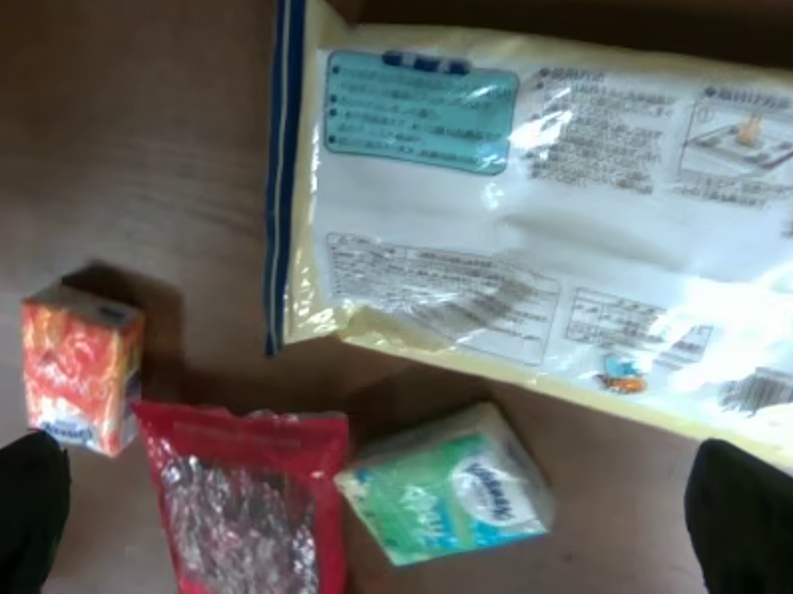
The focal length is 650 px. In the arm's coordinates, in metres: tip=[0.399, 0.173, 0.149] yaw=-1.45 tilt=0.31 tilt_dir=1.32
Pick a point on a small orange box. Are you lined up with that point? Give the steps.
Small orange box: pixel (82, 327)
Going straight down, the gripper lands at: (488, 223)
Error right in the image ≈ -0.180 m
Error up in the image ≈ -0.070 m
Image right, in the arm's axes = (cos(yaw), sin(yaw)) = (cos(-1.45), sin(-1.45)) = (0.121, -0.993)
Image up, in the arm's axes = (-sin(yaw), cos(yaw)) = (0.993, 0.121)
Move = error right · image right + error up · image up = -0.180 · (0.121, -0.993) + (-0.070) · (0.993, 0.121) = (-0.091, 0.170) m
New position = tip + move = (0.399, 0.173) + (-0.091, 0.170) = (0.308, 0.343) m
Length of the move = √((-0.091)² + 0.170²) = 0.193 m
Lined up (within 0.02 m)? 0.193 ≥ 0.02, so no
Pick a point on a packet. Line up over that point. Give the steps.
Packet: pixel (656, 236)
Going straight down, the gripper lands at: (488, 223)
Error right in the image ≈ 0.051 m
Error up in the image ≈ 0.002 m
Image right, in the arm's axes = (cos(yaw), sin(yaw)) = (cos(-1.45), sin(-1.45)) = (0.121, -0.993)
Image up, in the arm's axes = (-sin(yaw), cos(yaw)) = (0.993, 0.121)
Move = error right · image right + error up · image up = 0.051 · (0.121, -0.993) + 0.002 · (0.993, 0.121) = (0.008, -0.050) m
New position = tip + move = (0.399, 0.173) + (0.008, -0.050) = (0.407, 0.123) m
Length of the move = √(0.008² + (-0.050)²) = 0.051 m
Lined up to begin with (within 0.02 m)? 0.051 ≥ 0.02, so no
